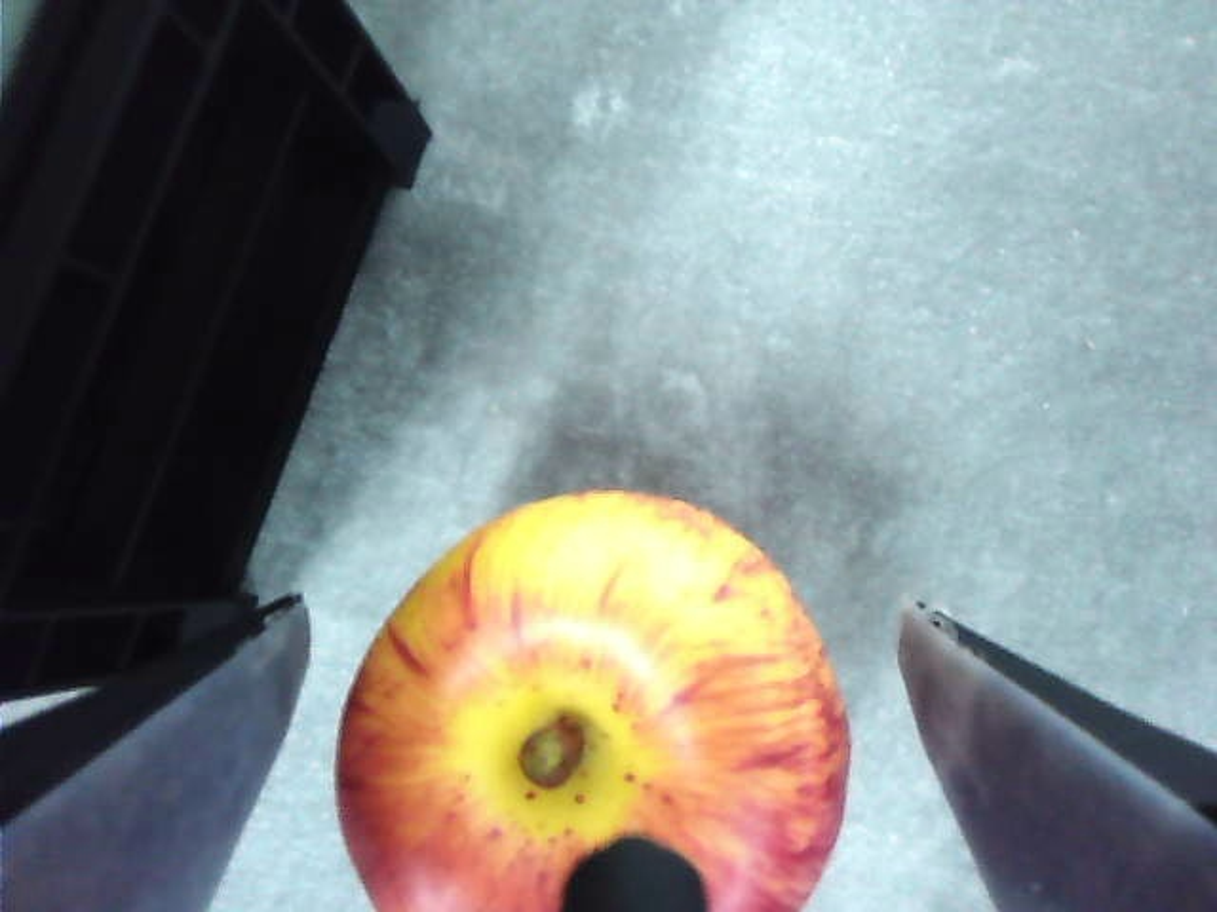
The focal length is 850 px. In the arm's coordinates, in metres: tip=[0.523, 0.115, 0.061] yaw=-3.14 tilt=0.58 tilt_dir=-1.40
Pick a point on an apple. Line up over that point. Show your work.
Apple: pixel (594, 709)
Spot straight below the gripper: (623, 618)
Error right in the image ≈ -0.001 m
Error up in the image ≈ -0.011 m
Image right, in the arm's axes = (cos(yaw), sin(yaw)) = (cos(-3.14), sin(-3.14)) = (-1.000, -0.002)
Image up, in the arm's axes = (-sin(yaw), cos(yaw)) = (0.002, -1.000)
Move = error right · image right + error up · image up = -0.001 · (-1.000, -0.002) + (-0.011) · (0.002, -1.000) = (0.001, 0.011) m
New position = tip + move = (0.523, 0.115) + (0.001, 0.011) = (0.524, 0.126) m
Distance to move = √(0.001² + 0.011²) = 0.011 m
Lined up to begin with (within 0.02 m)? 0.011 < 0.02, so yes
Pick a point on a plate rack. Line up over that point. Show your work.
Plate rack: pixel (162, 323)
Spot straight below the gripper: (623, 618)
Error right in the image ≈ -0.070 m
Error up in the image ≈ 0.044 m
Image right, in the arm's axes = (cos(yaw), sin(yaw)) = (cos(-3.14), sin(-3.14)) = (-1.000, -0.002)
Image up, in the arm's axes = (-sin(yaw), cos(yaw)) = (0.002, -1.000)
Move = error right · image right + error up · image up = -0.070 · (-1.000, -0.002) + 0.044 · (0.002, -1.000) = (0.070, -0.044) m
New position = tip + move = (0.523, 0.115) + (0.070, -0.044) = (0.593, 0.071) m
Distance to move = √(0.070² + (-0.044)²) = 0.083 m
Lined up to begin with (within 0.02 m)? 0.083 ≥ 0.02, so no
